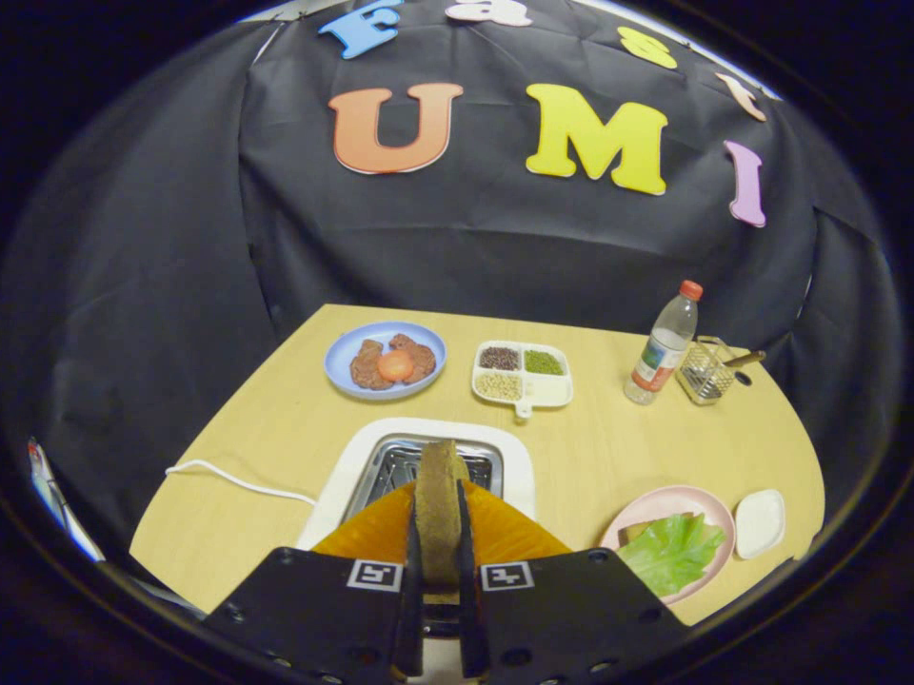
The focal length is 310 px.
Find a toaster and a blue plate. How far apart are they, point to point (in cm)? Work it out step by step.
Toaster: pixel (515, 457), depth ≈ 17.5 cm
Blue plate: pixel (339, 357), depth ≈ 50.2 cm
Gap across the image ≈ 24.0 cm
Depth gap = 50.2 - 17.5 = 32.7 cm
Total distance = √(gap across the image² + depth gap²) = √(24.0² + 32.7²) = 40.6 cm
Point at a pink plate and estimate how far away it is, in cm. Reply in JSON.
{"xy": [665, 499], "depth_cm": 26.4}
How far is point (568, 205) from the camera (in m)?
0.597
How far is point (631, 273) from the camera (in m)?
0.659
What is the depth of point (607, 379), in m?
0.500
